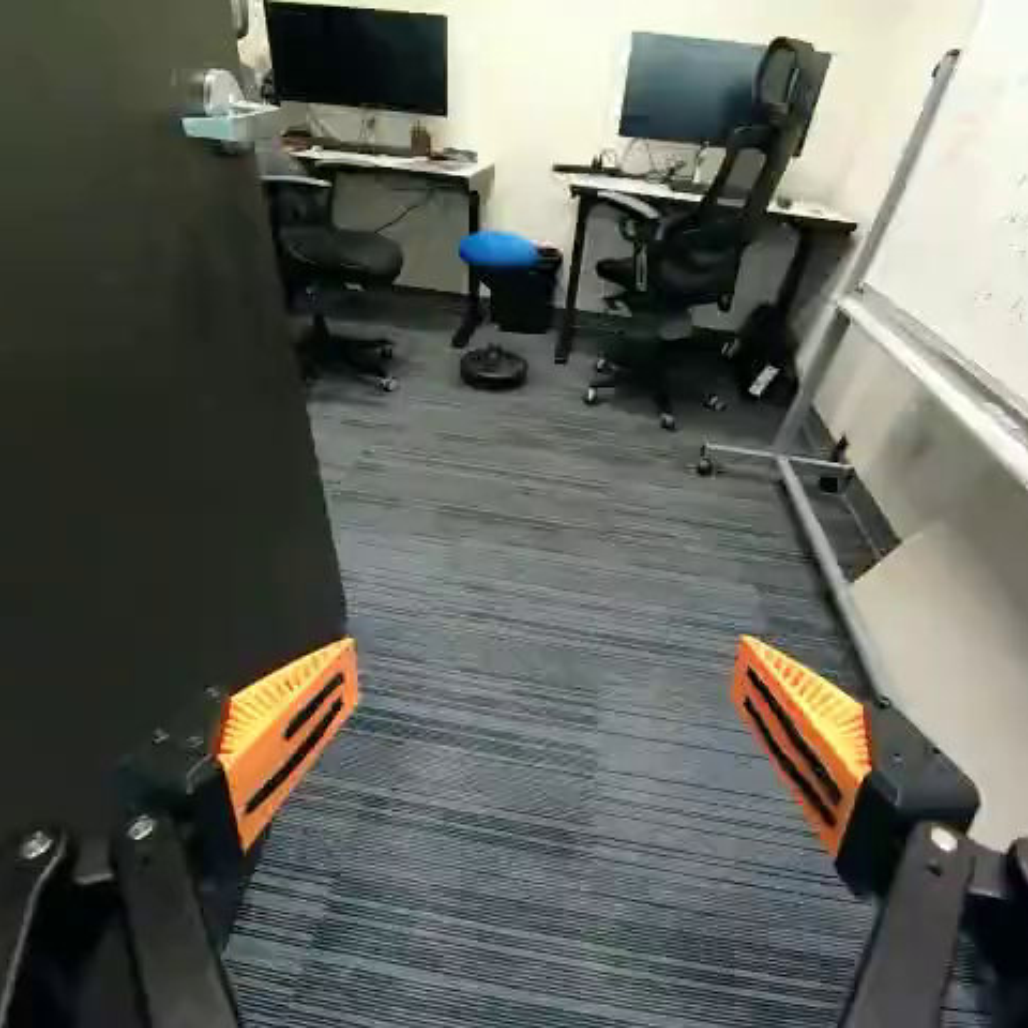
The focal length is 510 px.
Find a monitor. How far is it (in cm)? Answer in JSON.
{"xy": [337, 54], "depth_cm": 224.2}
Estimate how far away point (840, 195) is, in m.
2.415
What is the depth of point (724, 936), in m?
0.863
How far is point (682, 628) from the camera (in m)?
1.370
